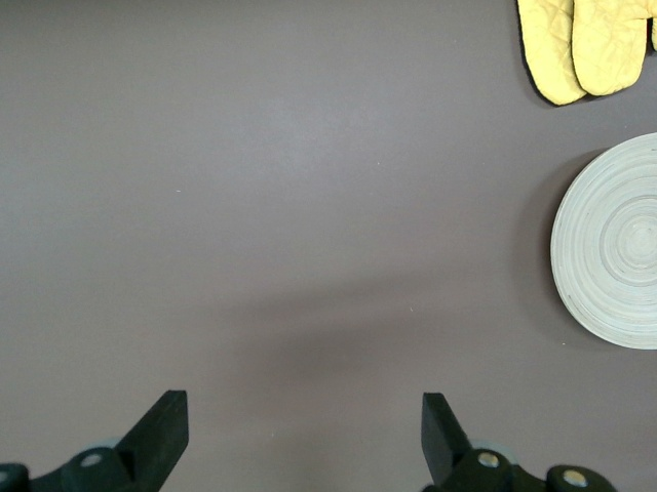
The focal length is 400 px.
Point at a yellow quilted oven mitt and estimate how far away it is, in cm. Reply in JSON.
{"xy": [546, 19], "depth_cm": 52.2}
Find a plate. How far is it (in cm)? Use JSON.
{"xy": [603, 248], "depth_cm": 55.5}
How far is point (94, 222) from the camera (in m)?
0.553
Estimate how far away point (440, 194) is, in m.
0.554
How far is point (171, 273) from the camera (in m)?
0.563
